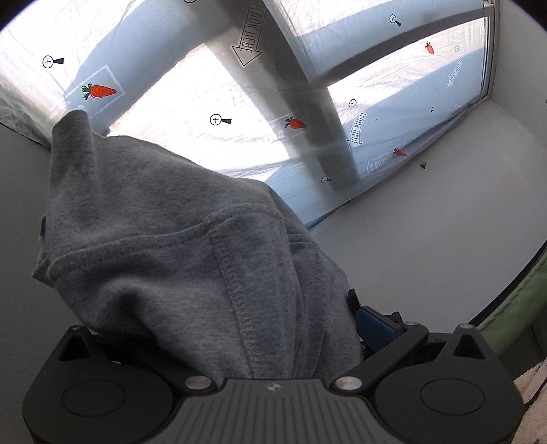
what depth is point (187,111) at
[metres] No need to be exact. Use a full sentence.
Looking through the camera, point (187,111) is about 0.48m away.
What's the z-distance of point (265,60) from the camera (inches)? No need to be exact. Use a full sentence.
From the viewpoint of this photo, point (265,60) is 17in away.
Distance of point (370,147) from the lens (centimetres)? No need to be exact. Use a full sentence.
From the lens, point (370,147) is about 85cm away.
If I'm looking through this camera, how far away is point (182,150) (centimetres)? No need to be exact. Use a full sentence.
The estimated depth of point (182,150) from the camera is 55cm.
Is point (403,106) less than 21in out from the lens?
no
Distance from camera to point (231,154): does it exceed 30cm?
yes
